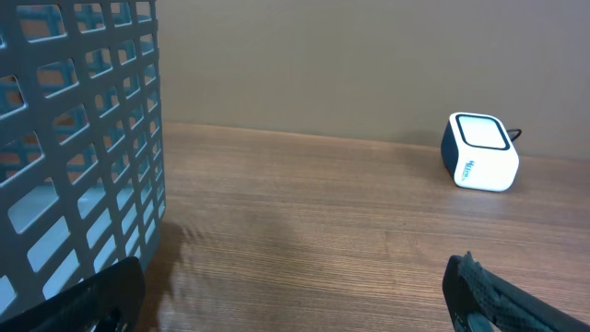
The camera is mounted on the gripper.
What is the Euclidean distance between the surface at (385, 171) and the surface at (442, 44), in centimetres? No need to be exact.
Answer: 25 cm
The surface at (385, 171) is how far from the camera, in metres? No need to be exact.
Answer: 0.51 m
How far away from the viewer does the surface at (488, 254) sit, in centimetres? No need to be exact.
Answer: 35 cm
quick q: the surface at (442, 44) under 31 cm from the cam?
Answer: Nope
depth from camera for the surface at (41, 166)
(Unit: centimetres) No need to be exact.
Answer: 13 cm
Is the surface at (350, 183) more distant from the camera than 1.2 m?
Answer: Nope
